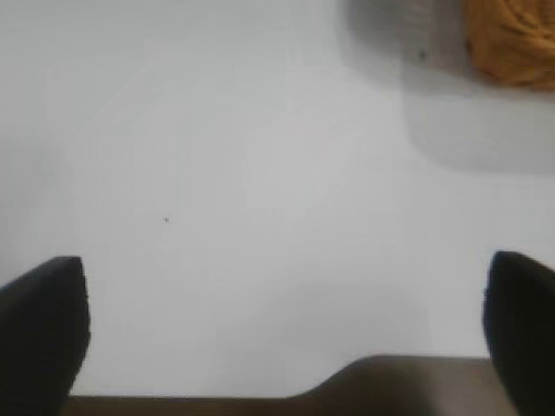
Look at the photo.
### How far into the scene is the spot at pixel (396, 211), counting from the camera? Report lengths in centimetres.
I'd say 38.4 centimetres.

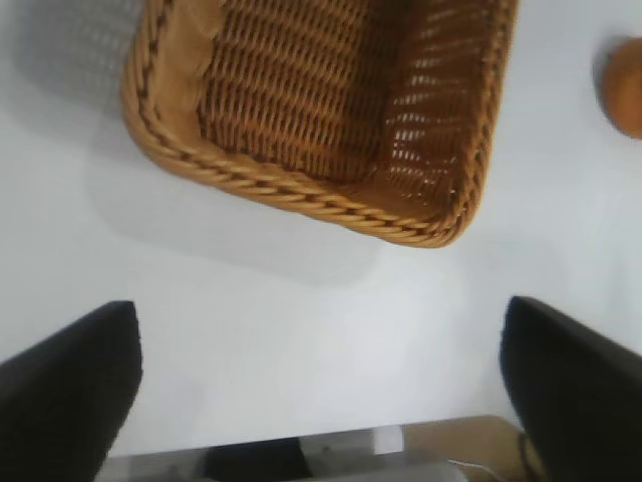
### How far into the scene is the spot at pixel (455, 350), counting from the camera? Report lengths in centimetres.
I'd say 35.9 centimetres.

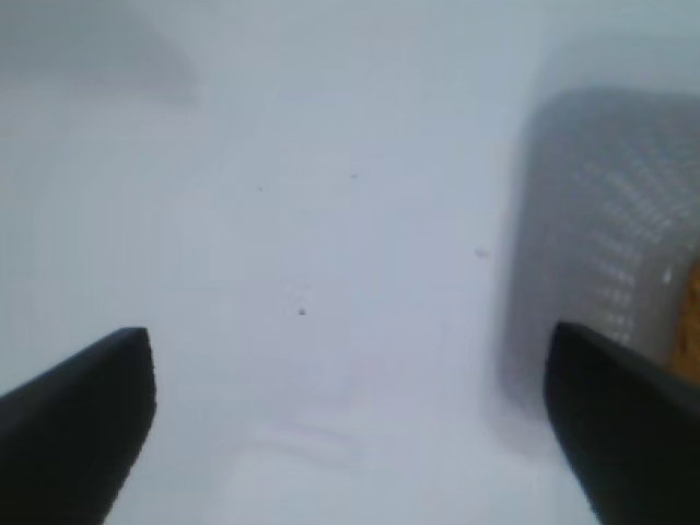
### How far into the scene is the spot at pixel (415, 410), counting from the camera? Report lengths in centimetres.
I'd say 27.9 centimetres.

